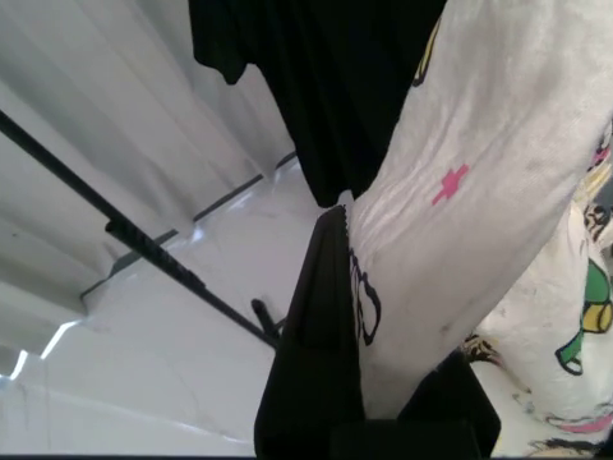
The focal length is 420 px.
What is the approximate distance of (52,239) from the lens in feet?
4.901

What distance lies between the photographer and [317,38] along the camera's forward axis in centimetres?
65.7

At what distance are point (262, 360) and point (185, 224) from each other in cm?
64.4

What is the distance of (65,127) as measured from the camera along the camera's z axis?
123.4cm

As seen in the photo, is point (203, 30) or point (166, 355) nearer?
point (203, 30)

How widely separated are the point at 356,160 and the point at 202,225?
0.967m

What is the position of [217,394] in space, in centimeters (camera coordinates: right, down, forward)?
(-27.5, 51.2, 128.5)

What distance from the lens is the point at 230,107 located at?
1469 mm

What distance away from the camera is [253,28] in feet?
2.215

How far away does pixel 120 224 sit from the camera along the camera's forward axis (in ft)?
2.378

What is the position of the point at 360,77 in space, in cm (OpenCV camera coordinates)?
(9.0, -25.1, 67.9)

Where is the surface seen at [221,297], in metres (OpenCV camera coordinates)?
(-0.301, 0.240, 1.477)

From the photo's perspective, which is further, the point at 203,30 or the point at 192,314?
the point at 192,314

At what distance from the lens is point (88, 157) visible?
1.312 m

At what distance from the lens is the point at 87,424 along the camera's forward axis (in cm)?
137.9

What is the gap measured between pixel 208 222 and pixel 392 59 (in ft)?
3.935

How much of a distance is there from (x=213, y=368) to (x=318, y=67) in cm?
101.5

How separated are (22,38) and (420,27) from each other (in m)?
1.034

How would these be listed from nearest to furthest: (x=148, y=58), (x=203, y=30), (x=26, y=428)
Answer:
(x=203, y=30) → (x=148, y=58) → (x=26, y=428)

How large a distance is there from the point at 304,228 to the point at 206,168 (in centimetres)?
45.7

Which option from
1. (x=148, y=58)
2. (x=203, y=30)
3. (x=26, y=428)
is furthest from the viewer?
(x=26, y=428)

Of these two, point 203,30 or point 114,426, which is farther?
point 114,426

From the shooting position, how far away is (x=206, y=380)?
4.339ft
